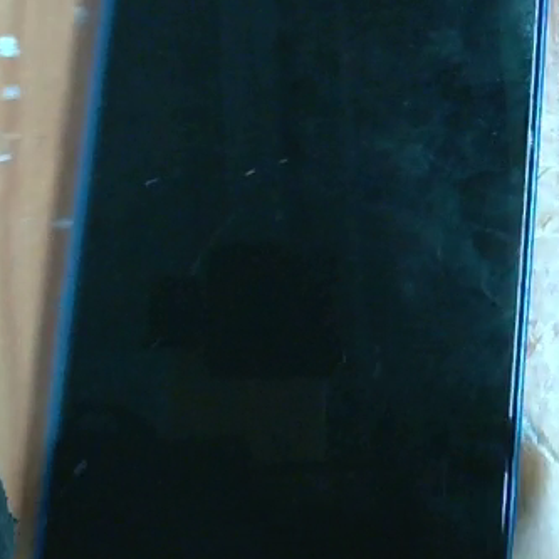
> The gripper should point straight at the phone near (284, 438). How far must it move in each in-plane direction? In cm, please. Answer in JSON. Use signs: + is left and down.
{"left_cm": 0.5, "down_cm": -0.5}
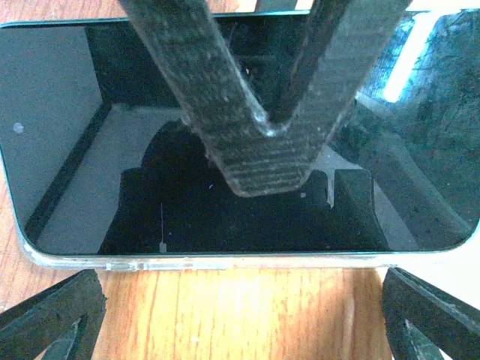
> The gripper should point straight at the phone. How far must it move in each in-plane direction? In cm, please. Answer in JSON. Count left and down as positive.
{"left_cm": 3.9, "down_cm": -3.1}
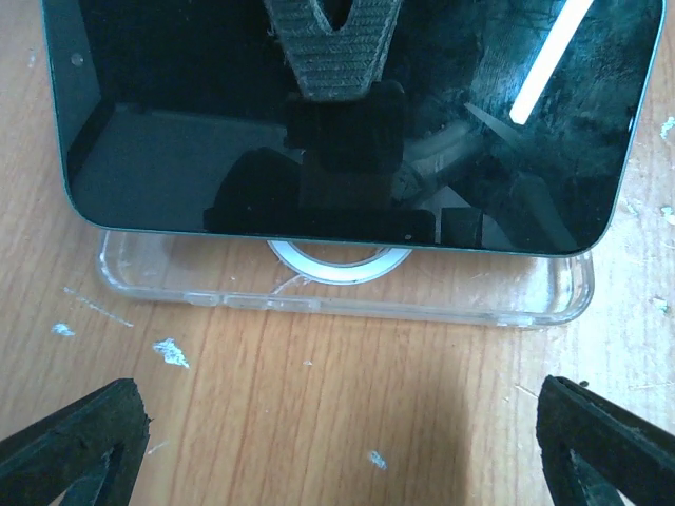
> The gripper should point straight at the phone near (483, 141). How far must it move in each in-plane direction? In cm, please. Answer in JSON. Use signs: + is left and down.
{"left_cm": -3.4, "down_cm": -5.4}
